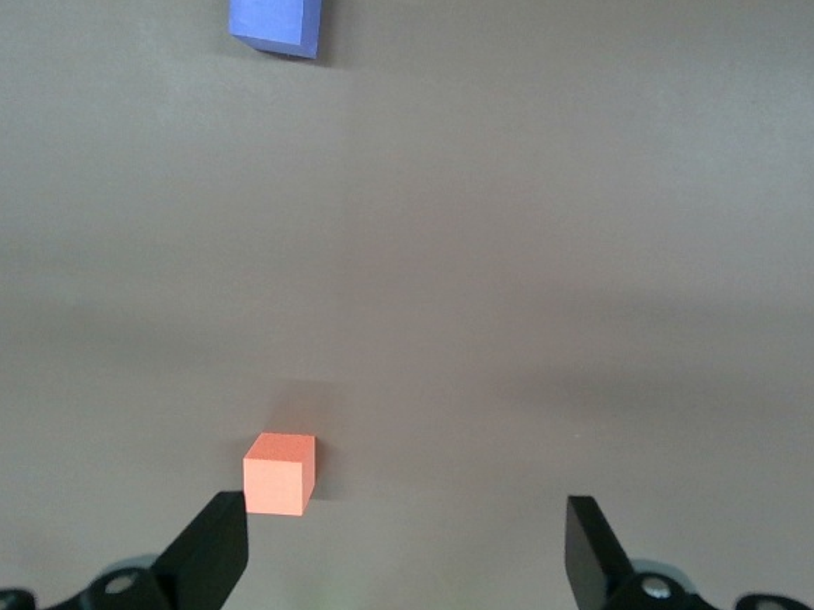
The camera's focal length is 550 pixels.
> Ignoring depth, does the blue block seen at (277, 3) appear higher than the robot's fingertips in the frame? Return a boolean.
true
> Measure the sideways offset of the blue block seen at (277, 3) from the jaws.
12.5 cm to the left
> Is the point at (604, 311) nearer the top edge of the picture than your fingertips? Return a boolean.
true
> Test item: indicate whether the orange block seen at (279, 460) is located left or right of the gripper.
left
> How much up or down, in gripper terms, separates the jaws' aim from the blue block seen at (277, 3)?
27.5 cm up
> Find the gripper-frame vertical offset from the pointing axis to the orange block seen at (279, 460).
14.1 cm down
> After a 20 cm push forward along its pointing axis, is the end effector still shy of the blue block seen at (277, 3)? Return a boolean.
true
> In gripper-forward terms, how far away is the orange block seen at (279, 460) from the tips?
~37.7 cm
